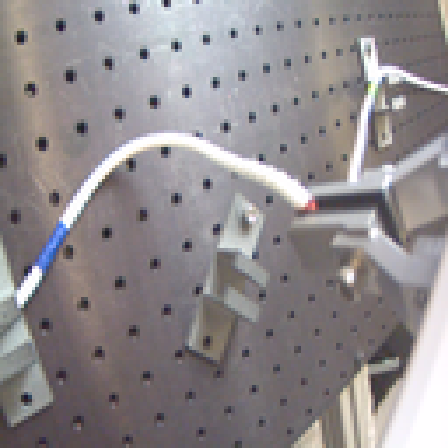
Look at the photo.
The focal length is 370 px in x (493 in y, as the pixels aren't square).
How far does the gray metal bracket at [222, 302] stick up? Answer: around 0.028 meters
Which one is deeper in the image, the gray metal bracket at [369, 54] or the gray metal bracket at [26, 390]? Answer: the gray metal bracket at [369, 54]
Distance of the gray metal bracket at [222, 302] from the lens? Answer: around 0.230 meters
